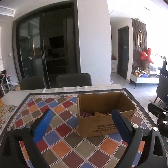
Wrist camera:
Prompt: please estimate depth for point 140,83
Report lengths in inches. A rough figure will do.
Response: 79 in from the camera.

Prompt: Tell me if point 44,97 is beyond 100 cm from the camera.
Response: no

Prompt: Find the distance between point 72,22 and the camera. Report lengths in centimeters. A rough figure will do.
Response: Estimated at 118 cm.

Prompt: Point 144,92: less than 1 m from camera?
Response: no

